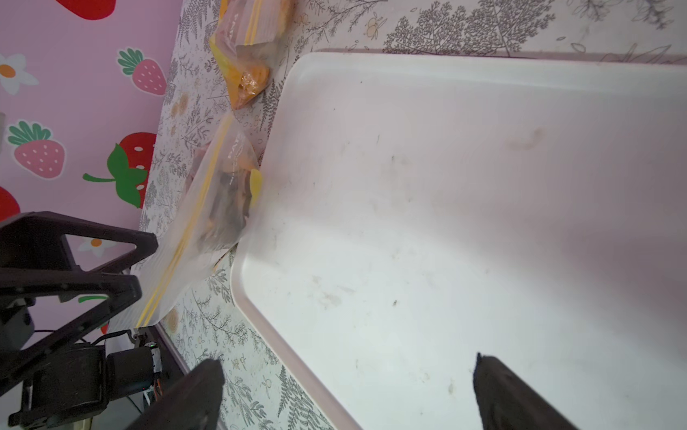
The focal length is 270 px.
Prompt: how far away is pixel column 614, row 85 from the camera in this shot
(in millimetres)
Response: Approx. 142 millimetres

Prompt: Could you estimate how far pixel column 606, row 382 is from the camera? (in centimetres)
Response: Approx. 13.1 centimetres

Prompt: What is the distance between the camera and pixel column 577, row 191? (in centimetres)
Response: Approx. 14.6 centimetres

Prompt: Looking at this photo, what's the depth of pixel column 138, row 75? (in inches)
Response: Approx. 23.3 inches

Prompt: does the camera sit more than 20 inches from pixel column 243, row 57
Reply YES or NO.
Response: NO

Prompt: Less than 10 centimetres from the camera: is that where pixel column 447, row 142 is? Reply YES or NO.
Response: NO

